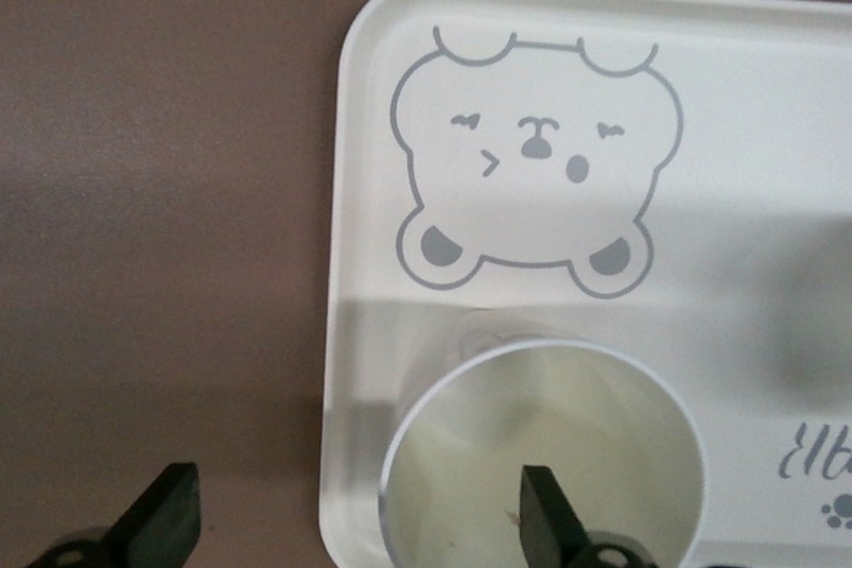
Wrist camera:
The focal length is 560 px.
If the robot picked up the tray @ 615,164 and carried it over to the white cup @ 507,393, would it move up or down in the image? Down
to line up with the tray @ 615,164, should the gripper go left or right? Right
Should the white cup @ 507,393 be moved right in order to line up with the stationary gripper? No
